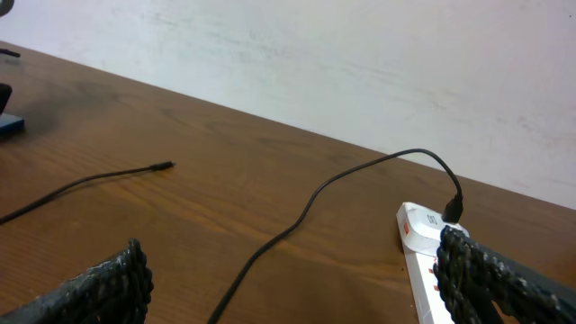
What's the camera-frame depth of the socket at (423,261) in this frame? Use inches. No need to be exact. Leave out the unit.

13

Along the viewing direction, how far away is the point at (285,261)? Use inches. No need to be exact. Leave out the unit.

12

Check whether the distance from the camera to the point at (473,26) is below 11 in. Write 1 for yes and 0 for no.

0

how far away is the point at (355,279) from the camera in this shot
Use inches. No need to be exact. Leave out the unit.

12

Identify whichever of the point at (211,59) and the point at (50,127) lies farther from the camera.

point at (211,59)

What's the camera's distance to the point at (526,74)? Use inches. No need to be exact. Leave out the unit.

20

